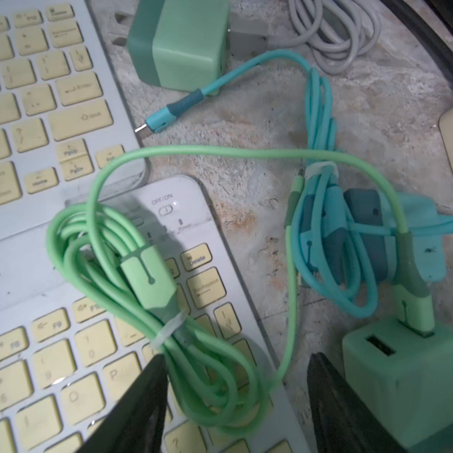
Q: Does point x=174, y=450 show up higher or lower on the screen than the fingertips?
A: Point x=174, y=450 is lower in the camera image.
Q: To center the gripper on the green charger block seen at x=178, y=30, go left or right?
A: Left.
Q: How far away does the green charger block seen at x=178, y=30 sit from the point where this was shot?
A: That's 0.124 m.
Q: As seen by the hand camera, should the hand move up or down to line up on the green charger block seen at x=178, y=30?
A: Up, toward the green charger block seen at x=178, y=30.
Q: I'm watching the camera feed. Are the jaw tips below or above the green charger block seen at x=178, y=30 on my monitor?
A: In the image, the jaw tips are below the green charger block seen at x=178, y=30.
